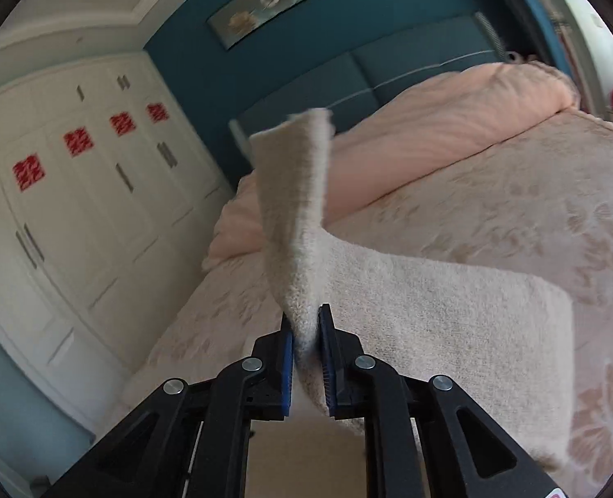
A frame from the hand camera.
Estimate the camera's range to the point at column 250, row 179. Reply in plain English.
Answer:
I'd say 124.8 cm.
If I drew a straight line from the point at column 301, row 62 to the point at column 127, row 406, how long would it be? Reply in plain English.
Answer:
Around 197.4 cm.
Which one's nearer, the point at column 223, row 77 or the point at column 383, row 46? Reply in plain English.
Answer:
Looks like the point at column 383, row 46.
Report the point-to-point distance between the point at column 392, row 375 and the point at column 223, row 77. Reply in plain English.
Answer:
Somewhere around 214.5 cm.
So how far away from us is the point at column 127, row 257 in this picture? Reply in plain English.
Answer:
118.9 cm from the camera.
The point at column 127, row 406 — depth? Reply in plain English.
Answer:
The camera is 46.2 cm from the point at column 127, row 406.
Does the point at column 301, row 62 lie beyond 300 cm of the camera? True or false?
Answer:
false
